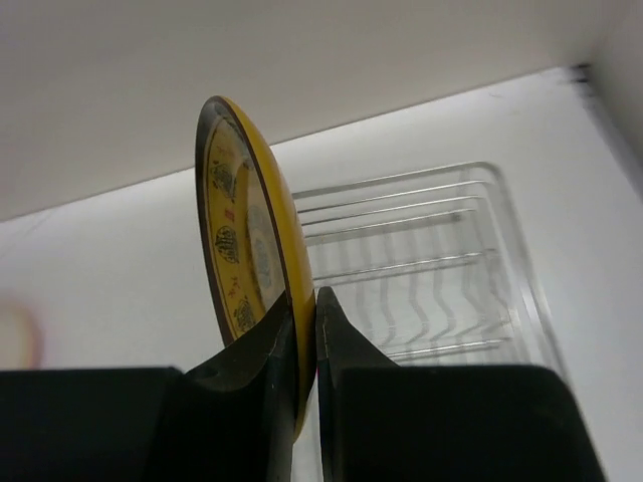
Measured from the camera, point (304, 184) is 595 millimetres away.
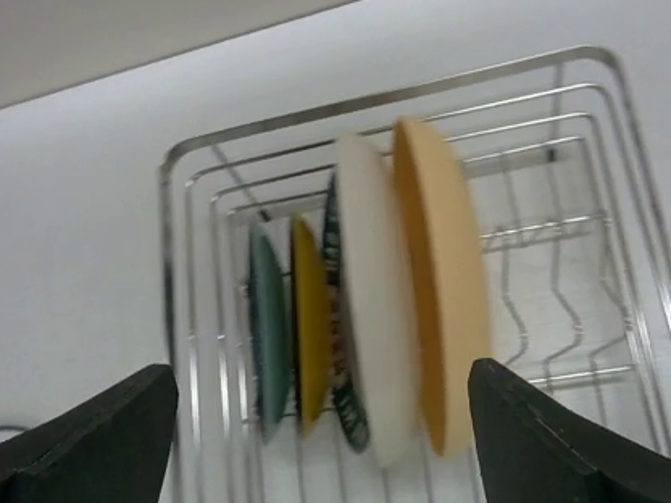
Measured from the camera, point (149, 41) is 592 millimetres away.
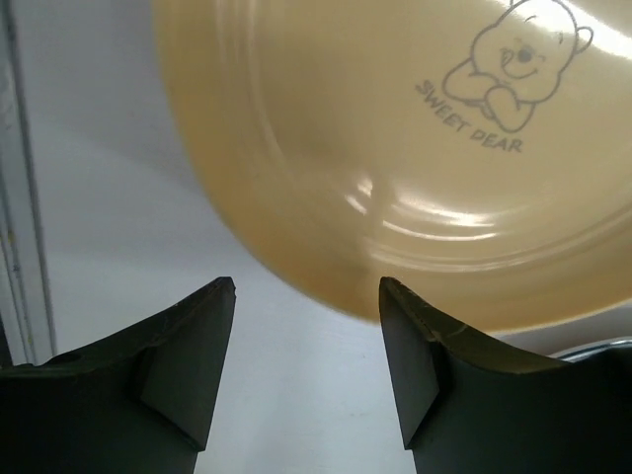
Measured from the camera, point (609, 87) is 123 millimetres away.
